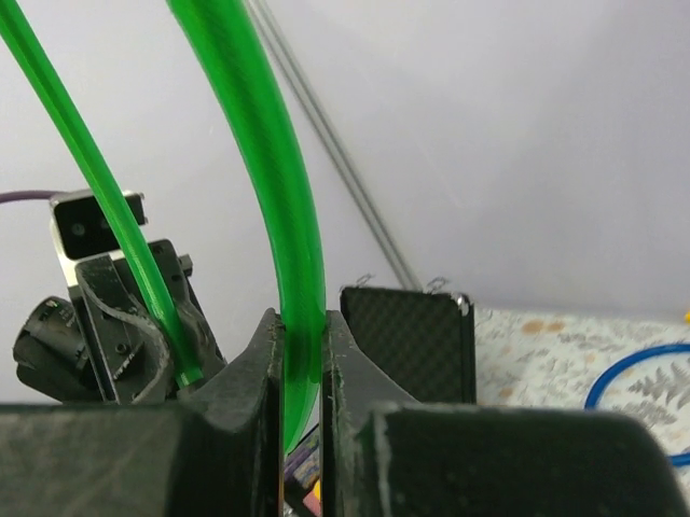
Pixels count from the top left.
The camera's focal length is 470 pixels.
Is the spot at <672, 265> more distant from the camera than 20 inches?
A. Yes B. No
A.
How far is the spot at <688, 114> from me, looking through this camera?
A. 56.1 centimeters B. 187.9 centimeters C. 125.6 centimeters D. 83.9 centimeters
A.
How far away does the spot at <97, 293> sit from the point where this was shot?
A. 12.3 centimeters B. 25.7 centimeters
B.
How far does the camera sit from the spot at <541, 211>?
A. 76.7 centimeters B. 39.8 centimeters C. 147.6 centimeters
A.
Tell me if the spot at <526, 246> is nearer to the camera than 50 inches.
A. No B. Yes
B.
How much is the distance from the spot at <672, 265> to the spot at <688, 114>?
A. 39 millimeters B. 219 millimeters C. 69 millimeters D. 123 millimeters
B.
